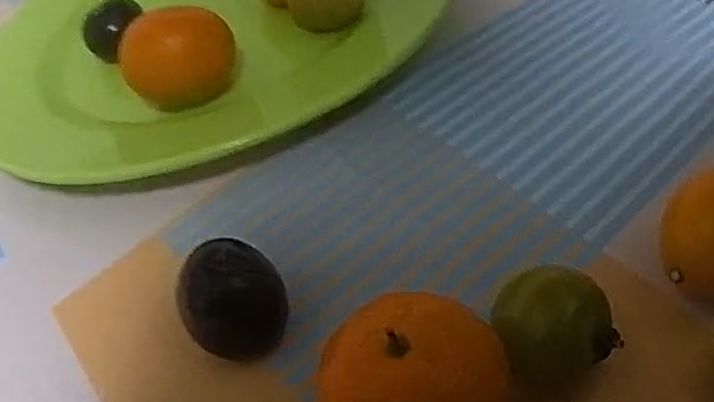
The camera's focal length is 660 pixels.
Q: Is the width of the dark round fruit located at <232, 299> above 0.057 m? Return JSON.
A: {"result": false}
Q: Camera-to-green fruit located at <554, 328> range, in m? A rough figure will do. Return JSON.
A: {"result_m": 0.13}
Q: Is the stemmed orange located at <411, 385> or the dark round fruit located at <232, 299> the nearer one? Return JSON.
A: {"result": "stemmed orange"}
